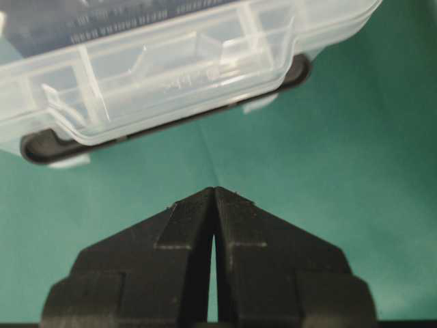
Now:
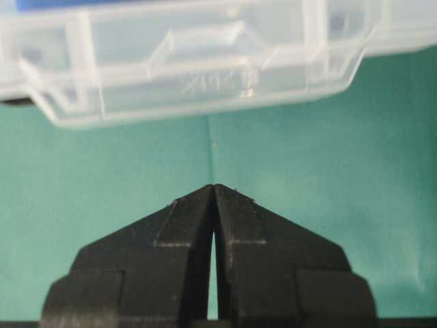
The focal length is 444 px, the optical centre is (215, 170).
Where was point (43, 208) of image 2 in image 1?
hidden
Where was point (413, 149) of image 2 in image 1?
[413, 144]
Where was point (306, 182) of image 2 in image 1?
[320, 195]
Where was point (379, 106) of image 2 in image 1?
[369, 112]
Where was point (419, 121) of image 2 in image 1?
[411, 117]
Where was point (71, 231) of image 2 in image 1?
hidden
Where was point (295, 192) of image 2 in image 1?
[312, 207]
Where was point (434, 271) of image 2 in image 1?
out of view
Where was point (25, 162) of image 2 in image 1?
[61, 228]
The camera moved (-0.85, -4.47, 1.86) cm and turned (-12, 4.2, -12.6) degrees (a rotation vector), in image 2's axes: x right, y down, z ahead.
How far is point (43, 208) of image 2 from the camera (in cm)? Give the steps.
Match in image 1: hidden, so can't triangulate
Depth by eye ≈ 28.2 cm
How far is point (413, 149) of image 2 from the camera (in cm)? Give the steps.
Match in image 1: (413, 144)
Lens distortion: small
With the camera's turn undone = (413, 144) rotated by (12, -4.2, 12.6) degrees = (391, 92)
Disparity in y = 92 - 149 = -57 px
Pixels from centre = 92 - 170 = -78 px
Depth = (focal length · move down - pixels from centre · move ahead) / disparity = (444 · (-4.47) - (-78) · 1.86) / (-57) = (-1984.68 - (-145.08)) / (-57) = -1839.6 / (-57) = 32.3 cm
